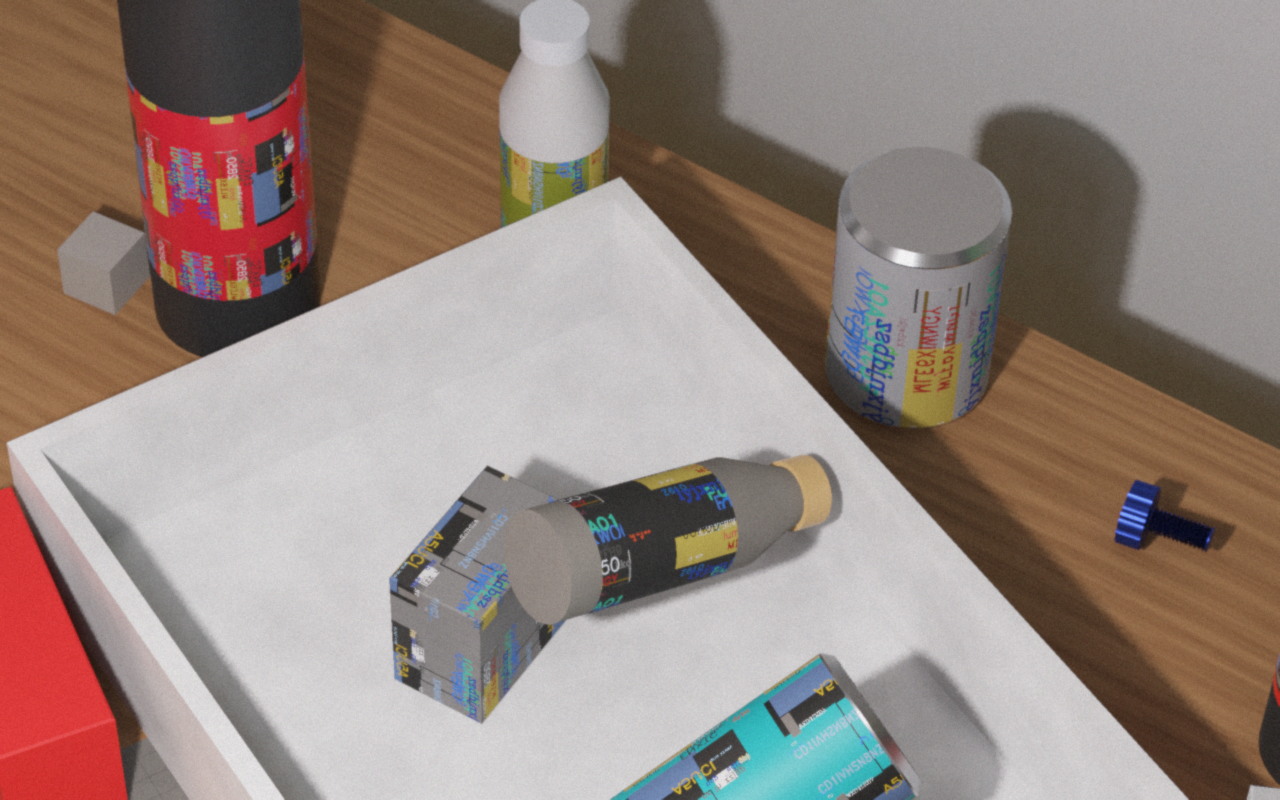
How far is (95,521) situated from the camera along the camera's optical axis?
1.446 metres

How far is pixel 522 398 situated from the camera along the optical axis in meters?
1.517

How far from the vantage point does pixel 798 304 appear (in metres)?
1.565

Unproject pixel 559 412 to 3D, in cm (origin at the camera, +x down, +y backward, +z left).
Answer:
(0.6, -151.2, 3.6)

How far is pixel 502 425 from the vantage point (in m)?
1.506

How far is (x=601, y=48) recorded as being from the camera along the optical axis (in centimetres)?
183.3

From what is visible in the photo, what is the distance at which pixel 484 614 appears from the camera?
134.8 cm

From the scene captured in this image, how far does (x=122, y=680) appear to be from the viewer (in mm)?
1389

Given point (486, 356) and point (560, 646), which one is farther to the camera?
point (486, 356)

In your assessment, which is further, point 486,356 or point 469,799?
point 486,356

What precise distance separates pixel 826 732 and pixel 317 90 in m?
0.524

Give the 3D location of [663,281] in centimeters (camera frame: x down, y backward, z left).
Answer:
(-5.2, -149.1, -1.0)

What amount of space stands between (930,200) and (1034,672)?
23.0 centimetres

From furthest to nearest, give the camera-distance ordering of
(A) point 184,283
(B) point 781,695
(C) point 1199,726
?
(A) point 184,283 > (C) point 1199,726 > (B) point 781,695

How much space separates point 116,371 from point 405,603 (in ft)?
0.771

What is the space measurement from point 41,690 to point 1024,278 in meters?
0.626

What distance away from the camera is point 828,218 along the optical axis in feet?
5.938
